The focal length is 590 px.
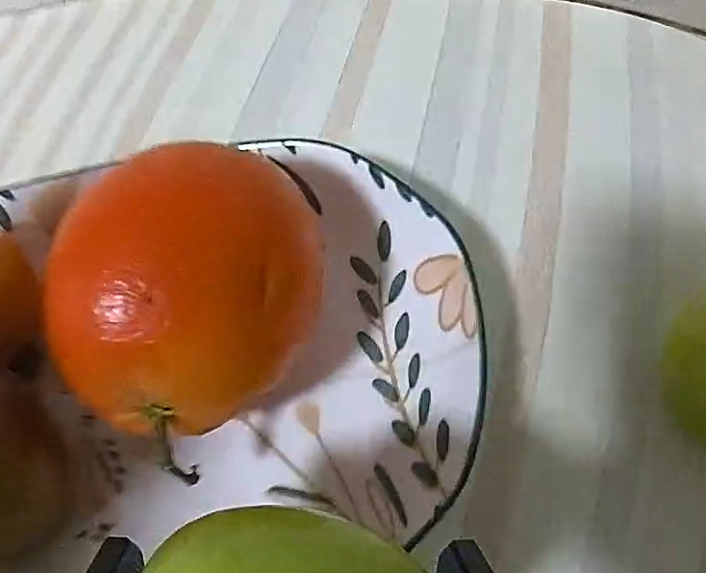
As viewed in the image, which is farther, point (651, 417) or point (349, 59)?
point (349, 59)

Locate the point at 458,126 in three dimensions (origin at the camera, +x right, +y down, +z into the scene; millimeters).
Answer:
(42, -64, 229)

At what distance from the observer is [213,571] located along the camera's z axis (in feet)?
0.27

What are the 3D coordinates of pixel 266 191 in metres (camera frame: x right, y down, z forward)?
(-0.021, -0.024, 0.148)

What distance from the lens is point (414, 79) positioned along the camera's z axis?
0.793 ft

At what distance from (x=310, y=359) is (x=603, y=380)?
9.6 cm

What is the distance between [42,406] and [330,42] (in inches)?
7.75

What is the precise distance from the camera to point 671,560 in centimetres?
15.3

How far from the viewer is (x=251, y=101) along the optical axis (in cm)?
25.0

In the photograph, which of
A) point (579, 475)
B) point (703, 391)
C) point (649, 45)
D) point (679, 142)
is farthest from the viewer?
point (649, 45)

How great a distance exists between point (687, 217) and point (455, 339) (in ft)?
0.37

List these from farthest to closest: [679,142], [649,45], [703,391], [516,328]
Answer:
[649,45], [679,142], [516,328], [703,391]

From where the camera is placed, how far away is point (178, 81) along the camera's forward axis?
0.26m

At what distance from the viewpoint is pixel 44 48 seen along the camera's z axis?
0.987 feet

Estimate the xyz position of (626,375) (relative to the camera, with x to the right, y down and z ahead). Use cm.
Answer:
(9.1, 2.6, 18.0)

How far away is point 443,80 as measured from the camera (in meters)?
0.24

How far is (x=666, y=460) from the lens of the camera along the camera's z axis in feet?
0.55

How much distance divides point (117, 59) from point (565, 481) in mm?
283

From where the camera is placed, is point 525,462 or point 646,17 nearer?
point 525,462

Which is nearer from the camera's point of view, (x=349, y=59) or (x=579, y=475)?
(x=579, y=475)

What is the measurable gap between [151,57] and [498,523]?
262 millimetres

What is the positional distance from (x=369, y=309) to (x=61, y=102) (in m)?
0.21

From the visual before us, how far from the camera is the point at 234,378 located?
139mm
